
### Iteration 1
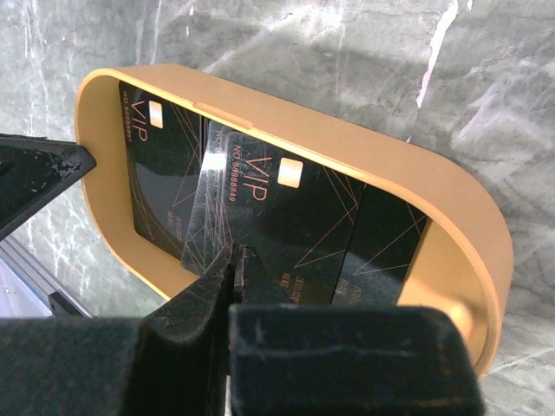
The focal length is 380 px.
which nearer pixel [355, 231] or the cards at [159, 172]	Pixel [355, 231]
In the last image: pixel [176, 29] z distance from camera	175 millimetres

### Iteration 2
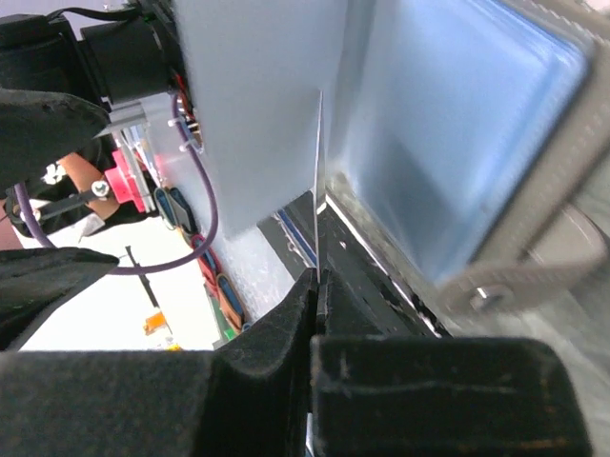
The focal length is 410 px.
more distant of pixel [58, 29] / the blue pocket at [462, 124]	Pixel [58, 29]
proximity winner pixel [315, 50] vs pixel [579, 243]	Pixel [579, 243]
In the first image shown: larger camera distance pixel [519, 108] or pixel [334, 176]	Pixel [334, 176]
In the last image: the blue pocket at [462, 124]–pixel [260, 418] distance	95 millimetres
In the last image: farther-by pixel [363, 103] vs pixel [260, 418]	97 millimetres
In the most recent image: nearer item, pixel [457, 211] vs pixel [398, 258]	Pixel [457, 211]
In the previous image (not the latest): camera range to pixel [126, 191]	200 millimetres
